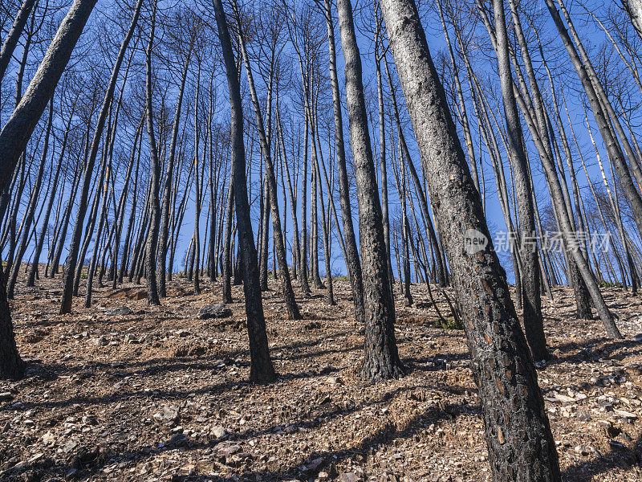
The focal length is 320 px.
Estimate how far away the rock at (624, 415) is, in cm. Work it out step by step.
Edge pixels: (613, 411), (637, 418)
Actual span ≈ 24.3 cm
Apparent span = √((637 − 613)² + (418 − 411)²) = 25 px
Depth = focal length × actual span ÷ apparent span = 320 × 24.3 ÷ 25 = 311.0 cm
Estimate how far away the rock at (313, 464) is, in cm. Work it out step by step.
Edge pixels: (305, 470), (323, 457)
Actual span ≈ 19.0 cm
Apparent span = √((323 − 305)² + (470 − 457)²) = 22 px
Depth = focal length × actual span ÷ apparent span = 320 × 19.0 ÷ 22 = 276.4 cm
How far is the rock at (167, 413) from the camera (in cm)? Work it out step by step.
Edge pixels: (153, 414), (179, 414)
Actual span ≈ 28.9 cm
Apparent span = 179 − 153 = 26 px
Depth = focal length × actual span ÷ apparent span = 320 × 28.9 ÷ 26 = 355.7 cm
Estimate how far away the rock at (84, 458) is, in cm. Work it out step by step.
Edge pixels: (72, 459), (100, 459)
Actual span ≈ 24.8 cm
Apparent span = 100 − 72 = 28 px
Depth = focal length × actual span ÷ apparent span = 320 × 24.8 ÷ 28 = 283.4 cm
